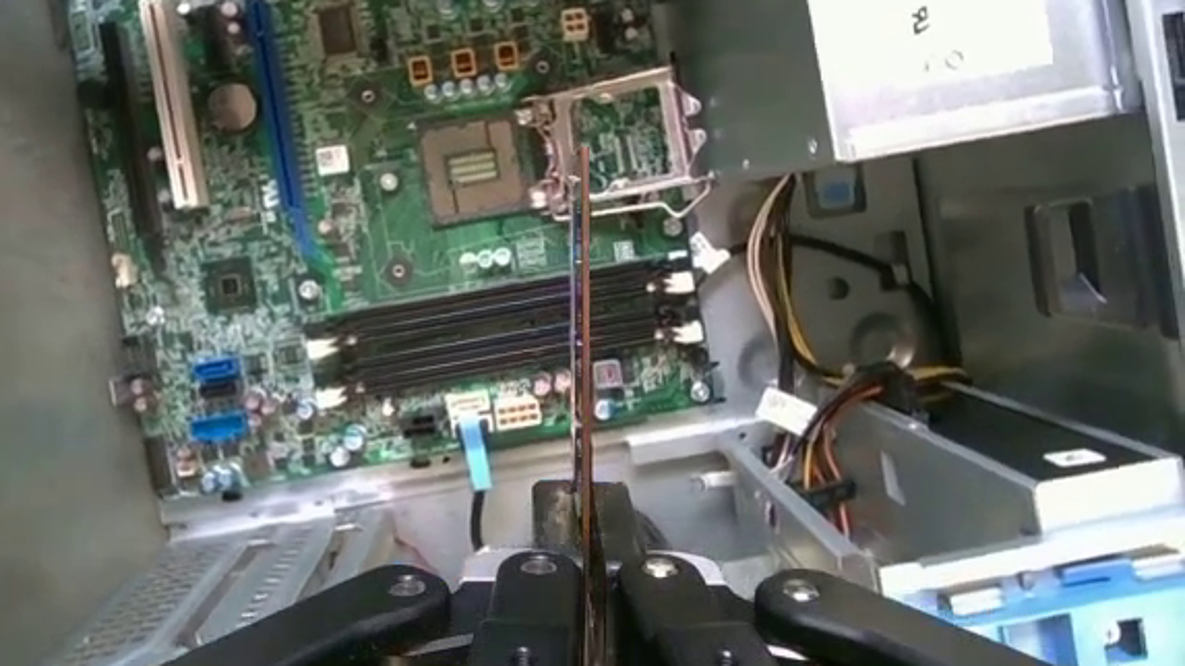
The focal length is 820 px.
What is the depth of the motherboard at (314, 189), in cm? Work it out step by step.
Real span ≈ 25.1 cm
Edges: (104, 217), (699, 140)
Span in the image = √((699 − 104)² + (217 − 140)²) = 600 px
Distance = focal length × real span ÷ span in the image = 820 × 25.1 ÷ 600 = 34.3 cm
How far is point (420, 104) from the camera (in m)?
0.349
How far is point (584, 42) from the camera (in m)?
0.349
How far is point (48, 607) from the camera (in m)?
0.271
